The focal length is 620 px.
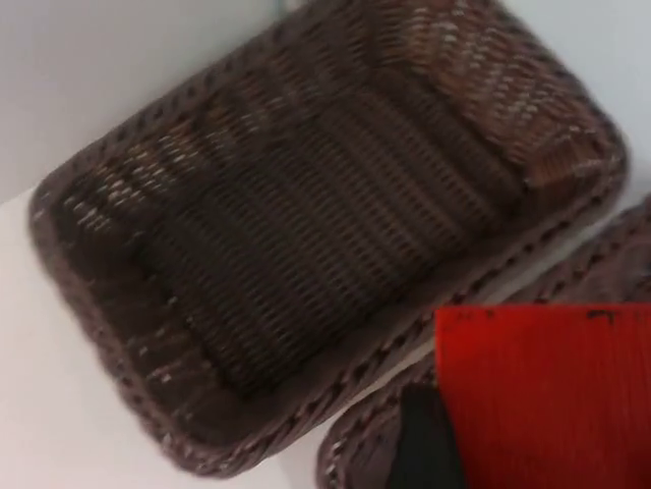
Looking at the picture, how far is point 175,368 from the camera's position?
13.36 inches

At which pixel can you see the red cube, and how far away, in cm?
(544,397), 10.3 cm

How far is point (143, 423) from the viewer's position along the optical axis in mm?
310

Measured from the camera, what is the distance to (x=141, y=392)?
1.021 ft

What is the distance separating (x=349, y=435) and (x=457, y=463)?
230 millimetres

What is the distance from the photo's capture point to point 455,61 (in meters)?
0.384

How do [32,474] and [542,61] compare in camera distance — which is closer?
[542,61]

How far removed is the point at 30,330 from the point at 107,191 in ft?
0.363

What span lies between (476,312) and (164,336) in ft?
0.895

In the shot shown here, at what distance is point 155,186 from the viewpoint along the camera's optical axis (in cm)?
37.7

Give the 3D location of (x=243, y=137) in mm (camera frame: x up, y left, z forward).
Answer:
(73, 53, 385)

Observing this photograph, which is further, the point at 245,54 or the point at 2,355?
the point at 2,355

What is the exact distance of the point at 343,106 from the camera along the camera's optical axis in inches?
15.83

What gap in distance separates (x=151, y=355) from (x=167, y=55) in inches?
7.14

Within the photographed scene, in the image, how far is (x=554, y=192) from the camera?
1.185 feet

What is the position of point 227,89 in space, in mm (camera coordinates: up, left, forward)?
(94, 58, 354)

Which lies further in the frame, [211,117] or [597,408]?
[211,117]

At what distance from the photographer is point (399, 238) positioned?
37.8cm
